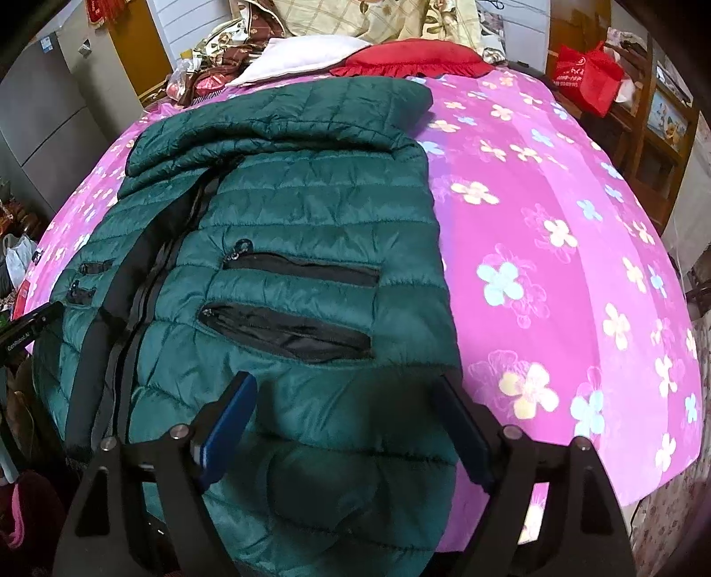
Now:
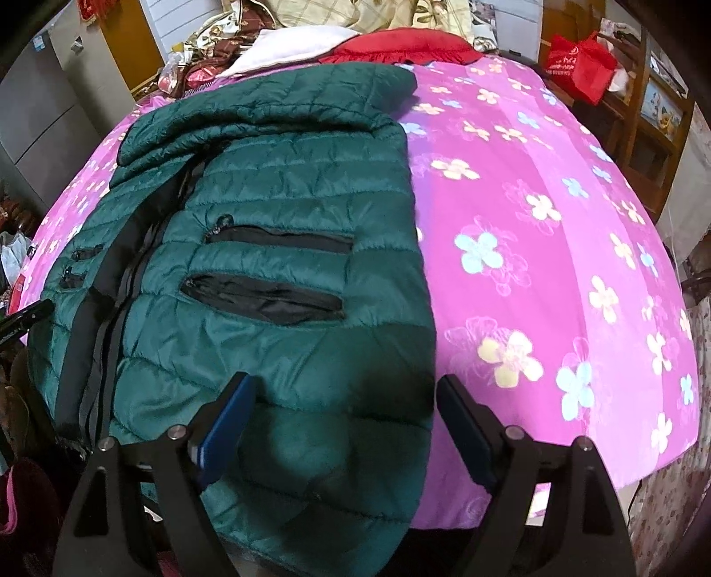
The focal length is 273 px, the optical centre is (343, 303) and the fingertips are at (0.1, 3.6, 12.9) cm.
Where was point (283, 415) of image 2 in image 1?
[315, 455]
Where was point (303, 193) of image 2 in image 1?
[325, 219]
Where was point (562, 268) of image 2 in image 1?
[578, 297]
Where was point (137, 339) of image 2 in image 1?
[153, 368]
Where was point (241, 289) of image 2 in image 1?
[265, 323]
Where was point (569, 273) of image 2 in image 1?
[585, 302]
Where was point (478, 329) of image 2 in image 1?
[500, 363]
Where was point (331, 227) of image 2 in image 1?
[357, 258]
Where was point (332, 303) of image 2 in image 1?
[360, 341]
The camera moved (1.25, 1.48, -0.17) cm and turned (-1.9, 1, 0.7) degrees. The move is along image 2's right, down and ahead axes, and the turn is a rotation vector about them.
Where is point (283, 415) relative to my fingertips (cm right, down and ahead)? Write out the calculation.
Same point in image 1: (315, 455)
Lens distortion: large, but it mostly cancels out here
With the camera's turn undone = (315, 455) rotated by (1.9, -1, -0.7) degrees = (312, 444)
Disparity in x = 312 - 283 = 29 px
Pixels from centre = 312 - 343 = -31 px
Depth = (focal length × move right - pixels from centre × move ahead) / disparity = (273 × 1.25 - (-31) × (-0.17)) / 29 = (341.25 - 5.27) / 29 = 335.98 / 29 = 11.6 cm
Right of the camera ≈ -2.7 cm
Down from the camera ≈ 5.2 cm
Offset = (right, down, depth) - fingertips = (-2.7, 5.2, 11.6) - (0.1, 3.6, 12.9) = (-2.8, 1.6, -1.3) cm
Is that point where the fingertips would close? maybe
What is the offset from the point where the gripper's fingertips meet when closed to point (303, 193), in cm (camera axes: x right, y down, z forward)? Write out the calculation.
Same point in image 1: (325, 219)
Lens distortion: too large to triangulate
Depth ≈ 18.8 cm
Right of the camera ≈ -2.9 cm
Down from the camera ≈ -8.1 cm
Offset = (right, down, depth) - fingertips = (-2.9, -8.1, 18.8) - (0.1, 3.6, 12.9) = (-3.0, -11.7, 5.9) cm
Is that point where the fingertips would close? no
